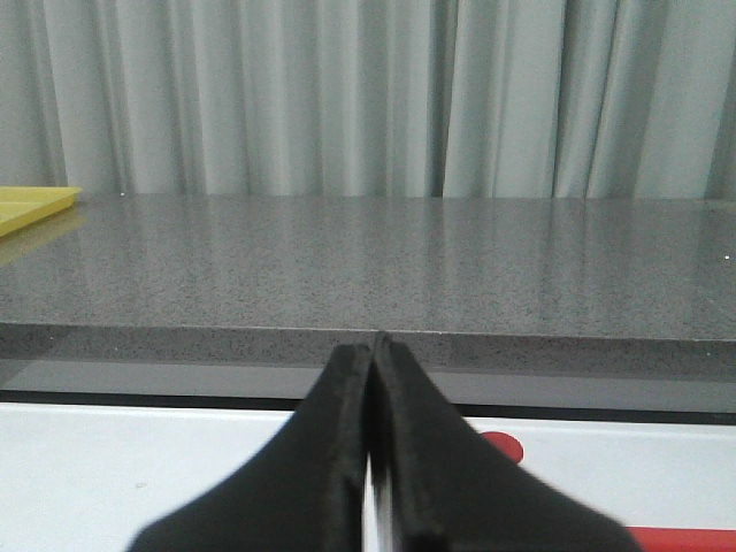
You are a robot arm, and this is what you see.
Input: When you look at this picture and think about how far things are from the camera, which would you say is nearer, the spot at column 671, row 78 or the spot at column 102, row 286?
Output: The spot at column 102, row 286.
Input: At what distance from the camera does the spot at column 695, row 296 appear? Report lengths in cm.
Output: 63.4 cm.
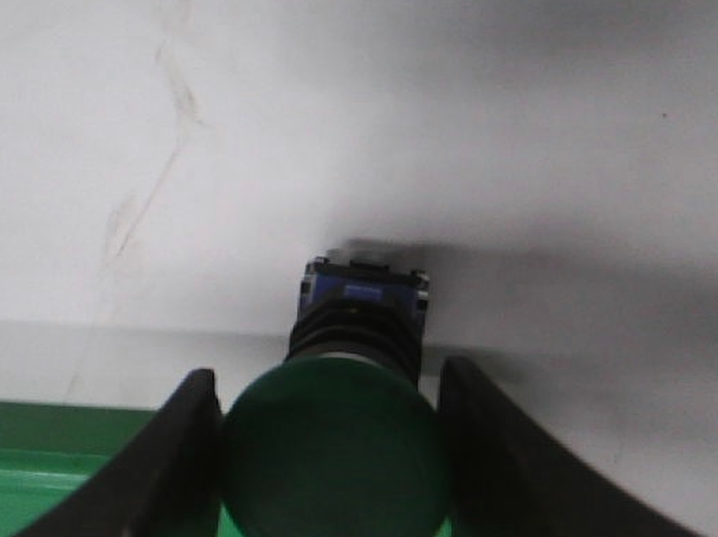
Input: When you look at this picture and think about how far things are from the camera, which would you say is nearer, the spot at column 289, row 411 or the spot at column 311, row 178?
Output: The spot at column 289, row 411.
Input: At what distance from the camera does the spot at column 18, row 354 appear? Report lengths in cm.
Output: 19.2 cm.
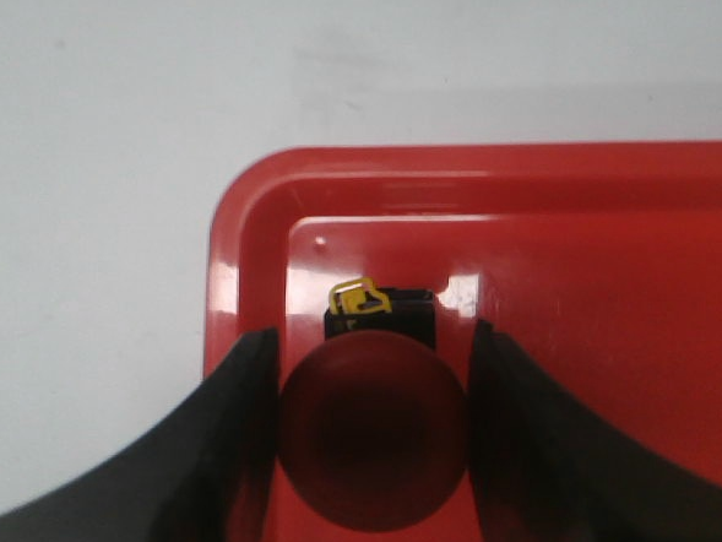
Input: At what distance from the camera does the spot at column 10, row 81 appear? Report lengths in cm.
Output: 27.0 cm.
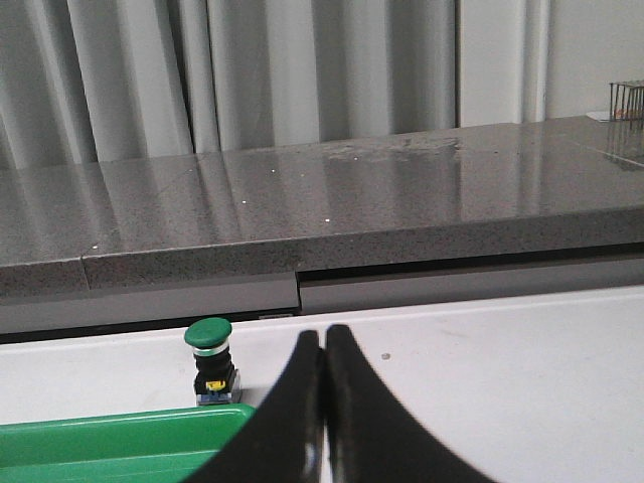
Input: At what distance from the camera does the spot at column 565, row 54 appear? Report lengths in cm.
Output: 105.6 cm.
